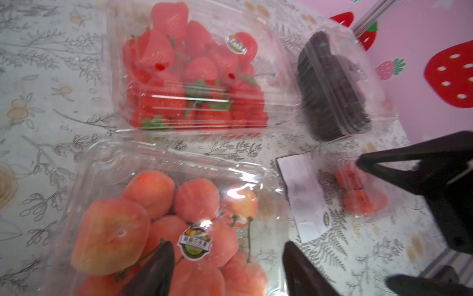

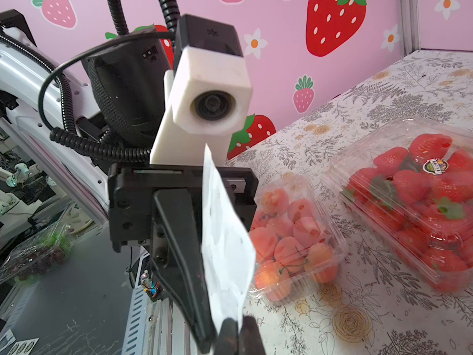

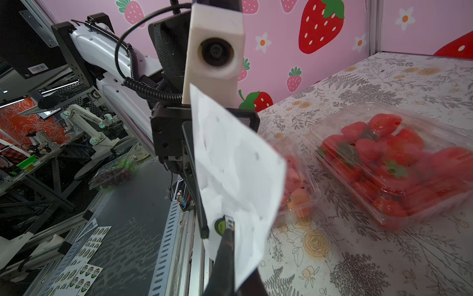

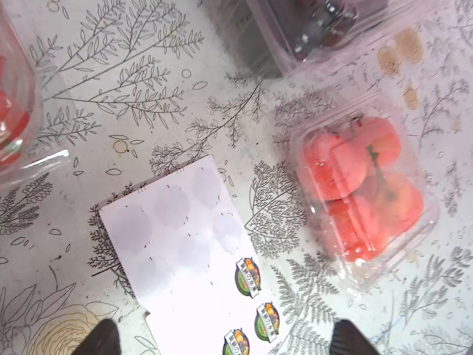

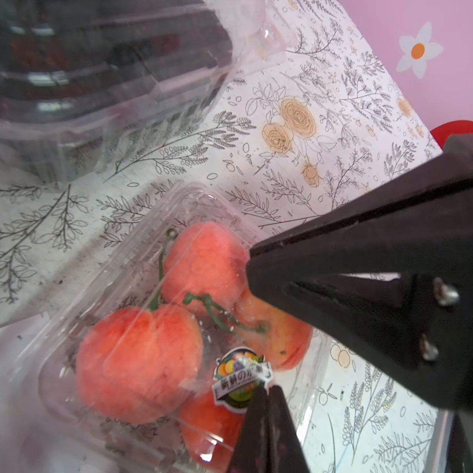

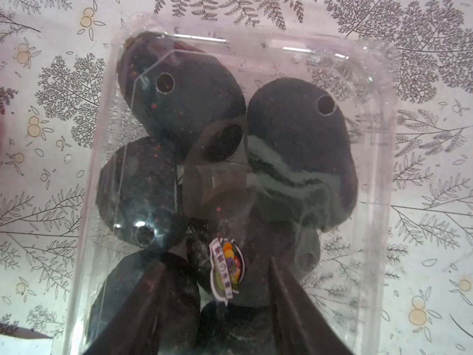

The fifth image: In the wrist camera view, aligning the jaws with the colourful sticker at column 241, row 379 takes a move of 1.0 centimetres to the left and 0.7 centimetres up.
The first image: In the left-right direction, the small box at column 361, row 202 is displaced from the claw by 20.6 centimetres to the right.
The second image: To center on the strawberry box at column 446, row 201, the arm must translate right.
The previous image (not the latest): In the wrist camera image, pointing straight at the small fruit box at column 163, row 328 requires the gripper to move up.
